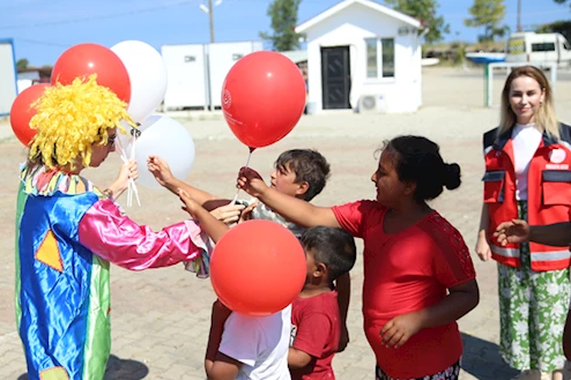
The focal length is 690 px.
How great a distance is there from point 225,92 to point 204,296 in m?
4.11

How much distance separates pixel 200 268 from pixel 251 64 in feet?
2.98

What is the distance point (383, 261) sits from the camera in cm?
287

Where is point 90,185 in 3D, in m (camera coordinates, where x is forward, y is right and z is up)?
(2.97, -0.85, 0.02)

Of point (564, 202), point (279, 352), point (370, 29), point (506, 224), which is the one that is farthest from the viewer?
point (370, 29)

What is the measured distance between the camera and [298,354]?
2799mm

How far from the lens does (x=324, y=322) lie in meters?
2.86

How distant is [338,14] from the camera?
26.2 metres

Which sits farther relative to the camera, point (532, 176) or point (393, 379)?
point (532, 176)

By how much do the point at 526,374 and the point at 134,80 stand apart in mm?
3188

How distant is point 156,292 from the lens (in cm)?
699

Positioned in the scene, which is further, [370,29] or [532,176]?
[370,29]

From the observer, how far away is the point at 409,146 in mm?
2793

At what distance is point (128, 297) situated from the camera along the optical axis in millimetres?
6840

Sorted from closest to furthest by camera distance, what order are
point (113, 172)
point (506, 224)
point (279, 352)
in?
point (279, 352), point (506, 224), point (113, 172)

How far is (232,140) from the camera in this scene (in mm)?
19150

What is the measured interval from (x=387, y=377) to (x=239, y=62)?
1.52 m

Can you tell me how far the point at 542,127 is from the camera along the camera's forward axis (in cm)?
441

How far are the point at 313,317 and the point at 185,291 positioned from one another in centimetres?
436

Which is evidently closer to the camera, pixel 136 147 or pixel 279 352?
pixel 279 352

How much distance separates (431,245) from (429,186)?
23 cm

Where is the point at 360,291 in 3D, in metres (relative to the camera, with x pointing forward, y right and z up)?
(7.00, 0.75, -1.03)

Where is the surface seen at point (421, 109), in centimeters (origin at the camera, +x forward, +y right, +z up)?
(2705, 513, 305)
